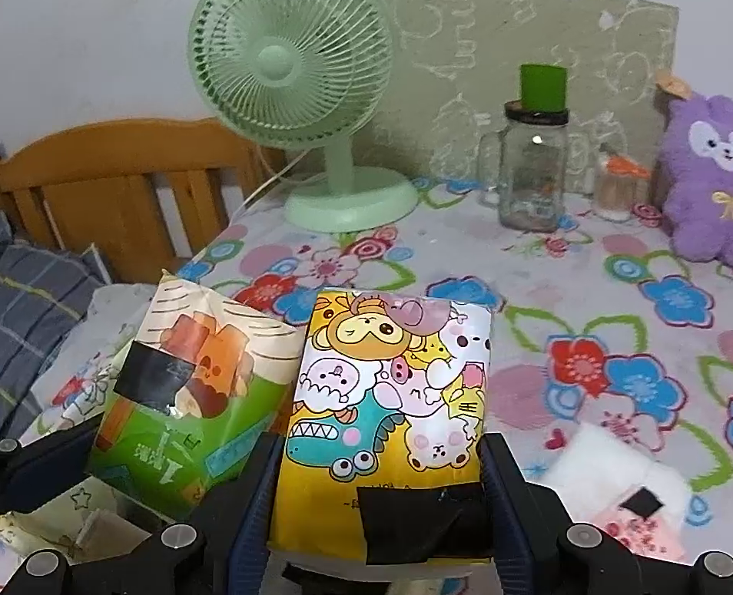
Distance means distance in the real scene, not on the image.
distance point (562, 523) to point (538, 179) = 452 millimetres.
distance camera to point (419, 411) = 109 millimetres.
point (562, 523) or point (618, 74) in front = Point (562, 523).
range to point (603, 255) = 462 millimetres.
